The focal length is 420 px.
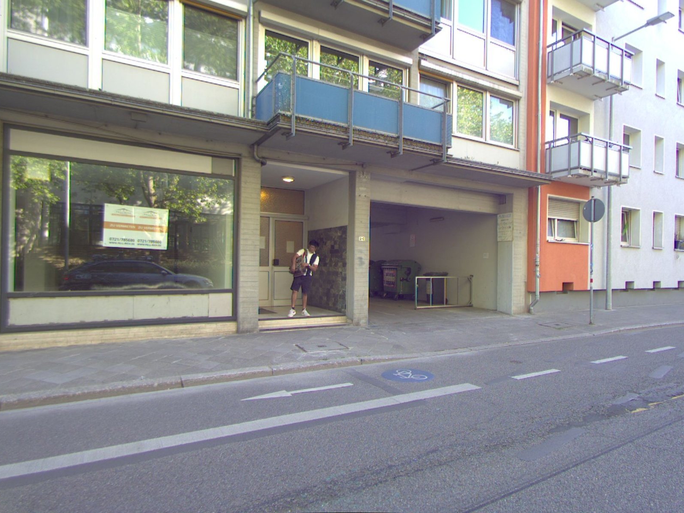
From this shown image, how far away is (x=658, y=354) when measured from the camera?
7.24 m

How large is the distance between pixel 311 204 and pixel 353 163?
2232 millimetres

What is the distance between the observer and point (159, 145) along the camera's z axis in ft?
24.8

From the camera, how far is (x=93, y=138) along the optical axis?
7.14 m

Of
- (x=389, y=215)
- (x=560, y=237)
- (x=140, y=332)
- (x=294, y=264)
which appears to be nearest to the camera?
(x=140, y=332)

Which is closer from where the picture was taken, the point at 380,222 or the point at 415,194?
the point at 415,194

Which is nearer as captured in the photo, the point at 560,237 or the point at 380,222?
the point at 560,237

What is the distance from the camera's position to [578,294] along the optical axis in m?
13.6

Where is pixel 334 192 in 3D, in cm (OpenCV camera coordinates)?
(-18, -150, 1020)

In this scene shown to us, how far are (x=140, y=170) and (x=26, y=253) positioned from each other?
5485mm

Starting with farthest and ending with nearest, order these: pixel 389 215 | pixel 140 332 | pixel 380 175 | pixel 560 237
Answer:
pixel 389 215 > pixel 560 237 > pixel 380 175 > pixel 140 332

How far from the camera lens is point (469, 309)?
38.6ft

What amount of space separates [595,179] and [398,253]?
7234 millimetres

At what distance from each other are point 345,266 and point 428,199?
3212mm

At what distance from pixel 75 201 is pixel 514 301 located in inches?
612

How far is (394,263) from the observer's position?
1510cm

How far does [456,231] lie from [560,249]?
3221 mm

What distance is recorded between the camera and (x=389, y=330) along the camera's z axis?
28.9ft

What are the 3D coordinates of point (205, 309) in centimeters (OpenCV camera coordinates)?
(-257, 96, 801)

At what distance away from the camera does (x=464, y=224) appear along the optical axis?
13.8m

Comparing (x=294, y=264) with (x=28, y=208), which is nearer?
(x=294, y=264)

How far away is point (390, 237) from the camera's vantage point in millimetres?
17362

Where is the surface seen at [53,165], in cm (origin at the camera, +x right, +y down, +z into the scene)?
(-510, -154, 759)
